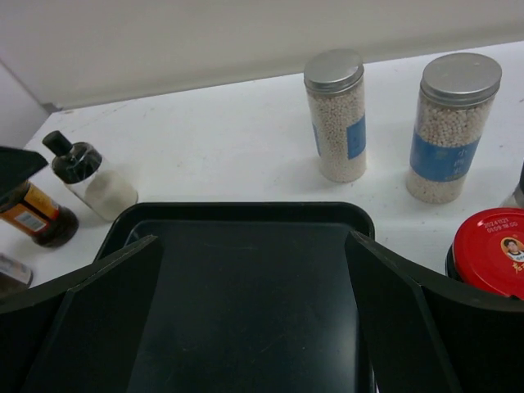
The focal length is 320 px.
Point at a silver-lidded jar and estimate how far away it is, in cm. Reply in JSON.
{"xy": [333, 74], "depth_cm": 30.5}
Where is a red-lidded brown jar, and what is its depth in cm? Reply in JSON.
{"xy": [28, 209], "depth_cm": 42.0}
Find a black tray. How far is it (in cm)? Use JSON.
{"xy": [254, 310], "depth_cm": 34.0}
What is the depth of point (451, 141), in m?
0.29
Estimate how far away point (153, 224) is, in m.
0.45
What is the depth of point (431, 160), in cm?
31.4
